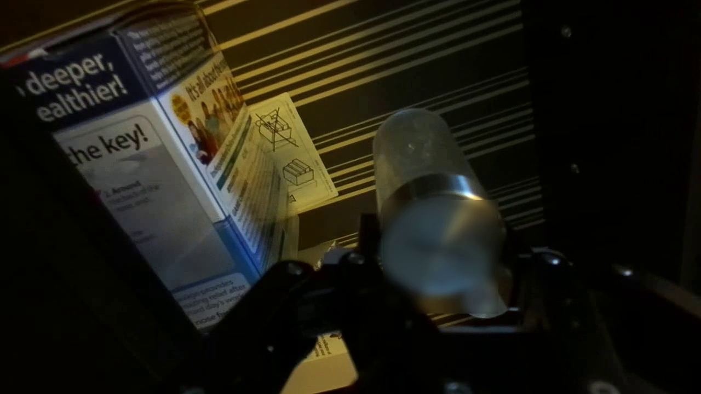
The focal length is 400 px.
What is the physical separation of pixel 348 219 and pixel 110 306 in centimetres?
23.2

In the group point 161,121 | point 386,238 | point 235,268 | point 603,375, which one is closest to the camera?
point 603,375

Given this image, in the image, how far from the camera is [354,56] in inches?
11.71

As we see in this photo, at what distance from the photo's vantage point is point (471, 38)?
297mm

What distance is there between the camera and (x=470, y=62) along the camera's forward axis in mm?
305

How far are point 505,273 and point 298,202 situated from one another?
237 mm

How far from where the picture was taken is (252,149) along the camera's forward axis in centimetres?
27.8

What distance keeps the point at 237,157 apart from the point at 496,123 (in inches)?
8.33

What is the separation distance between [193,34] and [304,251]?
208 mm

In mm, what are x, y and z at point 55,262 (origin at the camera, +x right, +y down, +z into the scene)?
(-104, 22, 140)

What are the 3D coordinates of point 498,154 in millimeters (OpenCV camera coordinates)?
(124, -38, 345)

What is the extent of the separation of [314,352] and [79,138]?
0.334m

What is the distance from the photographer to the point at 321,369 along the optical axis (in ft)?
1.448

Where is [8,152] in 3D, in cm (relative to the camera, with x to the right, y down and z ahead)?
(-10.5, -1.4, 12.2)

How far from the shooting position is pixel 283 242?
285 mm

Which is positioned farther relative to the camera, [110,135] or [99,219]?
[110,135]

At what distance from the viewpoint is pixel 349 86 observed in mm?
308

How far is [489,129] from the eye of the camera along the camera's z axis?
0.333m

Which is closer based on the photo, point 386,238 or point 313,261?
point 386,238

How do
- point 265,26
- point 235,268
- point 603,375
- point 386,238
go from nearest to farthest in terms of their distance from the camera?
point 603,375 → point 386,238 → point 235,268 → point 265,26

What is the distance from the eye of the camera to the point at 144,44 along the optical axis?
17.3 cm

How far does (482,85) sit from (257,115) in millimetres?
177
